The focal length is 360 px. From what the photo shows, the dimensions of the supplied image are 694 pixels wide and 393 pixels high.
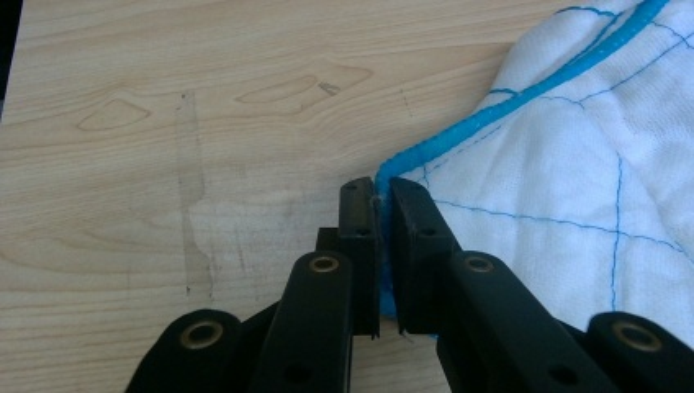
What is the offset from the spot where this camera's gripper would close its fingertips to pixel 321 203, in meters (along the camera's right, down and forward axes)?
(-0.020, -0.004, 0.022)

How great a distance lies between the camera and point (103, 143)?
148mm

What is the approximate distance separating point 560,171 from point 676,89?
61mm

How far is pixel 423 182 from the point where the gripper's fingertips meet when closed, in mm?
23

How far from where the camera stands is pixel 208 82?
15.9cm

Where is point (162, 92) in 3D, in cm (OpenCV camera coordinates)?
(-8.2, -4.6, 15.8)

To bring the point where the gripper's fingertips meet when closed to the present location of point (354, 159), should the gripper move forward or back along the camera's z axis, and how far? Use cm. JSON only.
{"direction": "forward", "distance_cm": 2.9}

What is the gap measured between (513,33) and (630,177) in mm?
83

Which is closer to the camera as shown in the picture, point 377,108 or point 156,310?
point 156,310

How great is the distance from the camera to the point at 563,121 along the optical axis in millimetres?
133

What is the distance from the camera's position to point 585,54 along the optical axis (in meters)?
0.144

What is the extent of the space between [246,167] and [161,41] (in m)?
0.085

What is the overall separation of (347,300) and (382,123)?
100 mm

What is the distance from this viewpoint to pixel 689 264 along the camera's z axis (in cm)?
12.3

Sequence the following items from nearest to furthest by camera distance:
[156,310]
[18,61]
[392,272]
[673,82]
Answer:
[392,272] < [156,310] < [673,82] < [18,61]

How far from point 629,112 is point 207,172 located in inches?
6.73

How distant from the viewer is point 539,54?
14.5 centimetres

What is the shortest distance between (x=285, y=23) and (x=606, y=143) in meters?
0.149

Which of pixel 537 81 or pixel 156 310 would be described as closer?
pixel 156 310

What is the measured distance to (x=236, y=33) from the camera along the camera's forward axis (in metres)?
0.171

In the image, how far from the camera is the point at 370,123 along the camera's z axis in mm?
149

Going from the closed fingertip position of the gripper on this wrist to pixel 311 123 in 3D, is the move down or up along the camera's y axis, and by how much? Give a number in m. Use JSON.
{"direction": "up", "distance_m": 0.037}

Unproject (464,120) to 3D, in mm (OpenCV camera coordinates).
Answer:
(45, -28, 133)

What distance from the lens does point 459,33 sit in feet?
0.551

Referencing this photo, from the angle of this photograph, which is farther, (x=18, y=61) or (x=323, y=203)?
(x=18, y=61)

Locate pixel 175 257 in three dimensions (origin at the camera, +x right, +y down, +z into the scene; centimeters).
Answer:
(-6.1, 2.2, 12.8)

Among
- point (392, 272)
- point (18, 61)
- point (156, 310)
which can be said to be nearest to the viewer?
point (392, 272)
